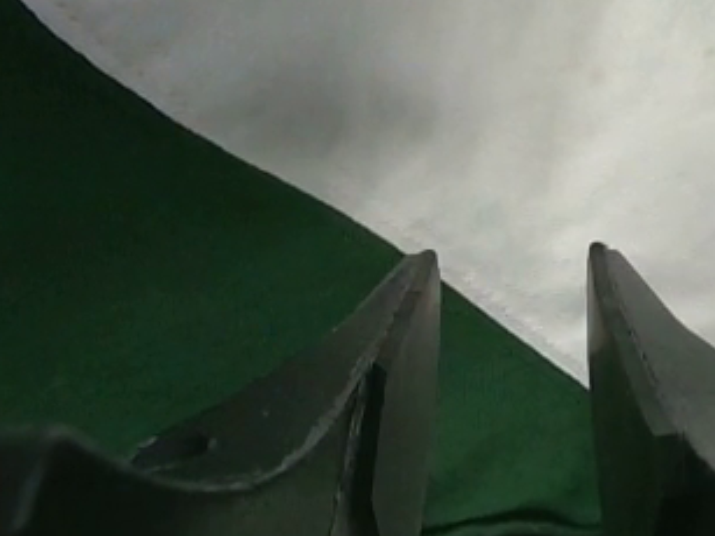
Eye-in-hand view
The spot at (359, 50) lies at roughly 16.1 centimetres from the camera.
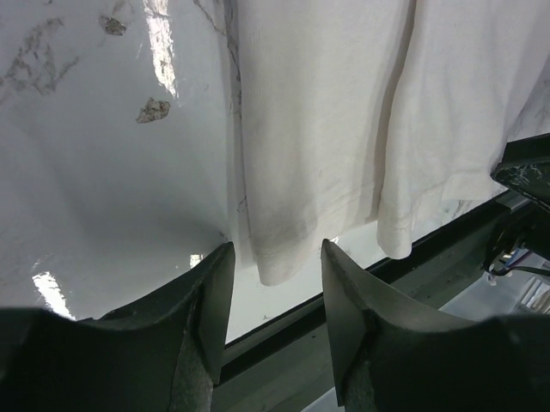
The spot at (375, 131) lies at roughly 16.9 centimetres from the camera.
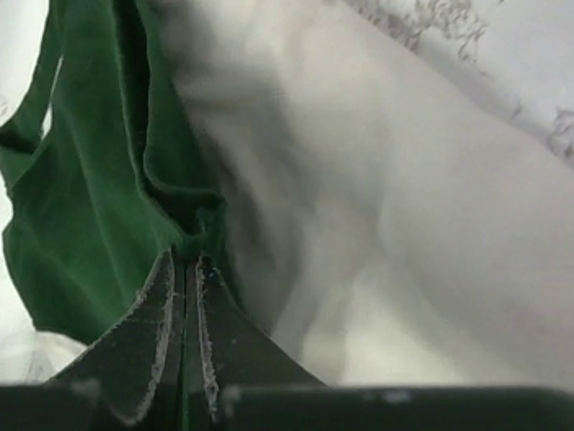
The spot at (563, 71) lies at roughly 13.2 centimetres from the camera.
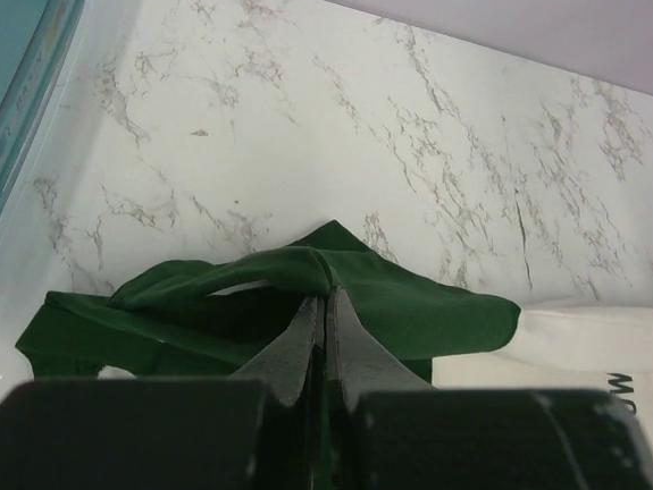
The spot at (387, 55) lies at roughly 43.2 centimetres from the camera.
